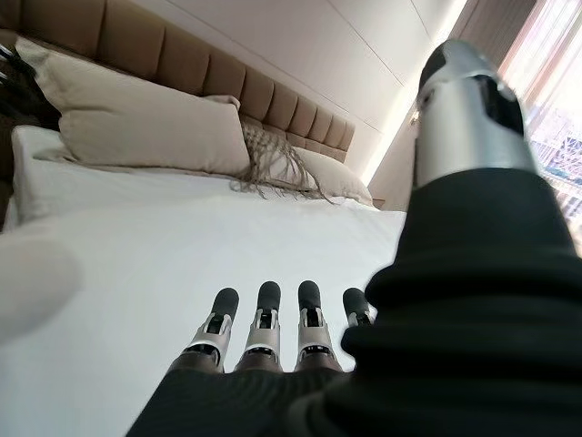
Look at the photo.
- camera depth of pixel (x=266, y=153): 1.09 meters
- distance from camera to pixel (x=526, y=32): 2.21 meters
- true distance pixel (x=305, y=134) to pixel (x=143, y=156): 1.03 meters
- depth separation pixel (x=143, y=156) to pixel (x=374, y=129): 1.62 meters
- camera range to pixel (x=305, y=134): 1.61 meters
